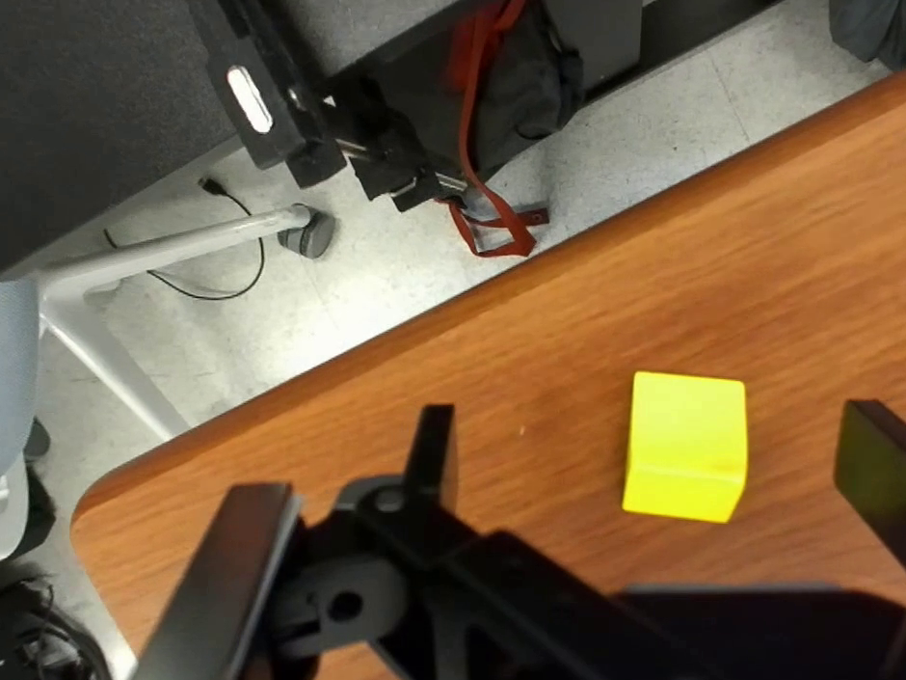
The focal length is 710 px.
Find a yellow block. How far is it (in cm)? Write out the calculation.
Location: (686, 443)
Endpoints: (682, 518), (694, 377)
Span in pixels = √((694 − 682)² + (518 − 377)²) = 142 px
Physical span ≈ 3.9 cm
Distance from the camera = focal length × physical span / span in pixels = 710 × 3.9 / 142 = 19.5 cm
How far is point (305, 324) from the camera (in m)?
0.996
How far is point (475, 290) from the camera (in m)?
0.207
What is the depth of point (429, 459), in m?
0.129
